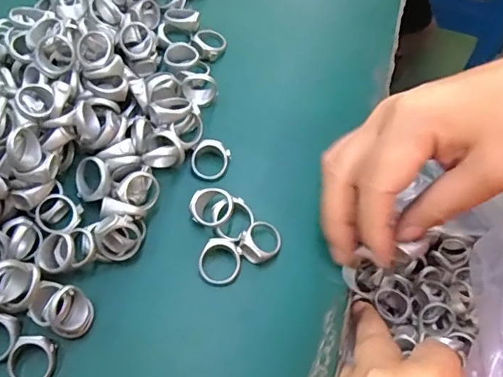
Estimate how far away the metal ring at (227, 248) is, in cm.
27.5
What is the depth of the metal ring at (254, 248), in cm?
27.9
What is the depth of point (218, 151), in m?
0.30
